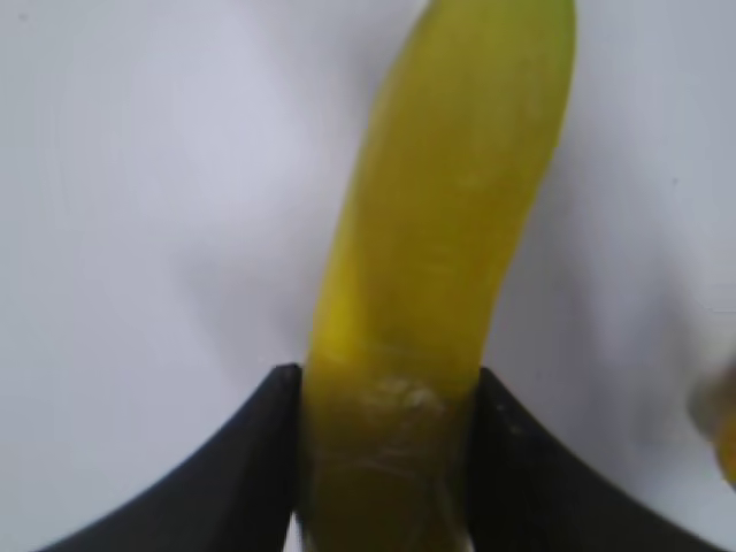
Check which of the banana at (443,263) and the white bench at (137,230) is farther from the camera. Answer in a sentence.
Of the banana at (443,263) and the white bench at (137,230), the more remote from the camera is the white bench.
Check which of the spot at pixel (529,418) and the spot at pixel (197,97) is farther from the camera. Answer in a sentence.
Of the spot at pixel (529,418) and the spot at pixel (197,97), the more remote from the camera is the spot at pixel (197,97).
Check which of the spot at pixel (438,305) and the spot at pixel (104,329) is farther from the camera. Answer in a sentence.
Of the spot at pixel (438,305) and the spot at pixel (104,329), the more remote from the camera is the spot at pixel (104,329).
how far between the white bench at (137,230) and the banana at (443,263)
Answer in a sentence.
A straight line from the white bench at (137,230) to the banana at (443,263) would be 11.7 cm long.
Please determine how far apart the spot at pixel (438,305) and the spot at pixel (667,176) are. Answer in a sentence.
The straight-line distance between the spot at pixel (438,305) and the spot at pixel (667,176) is 11.4 cm.
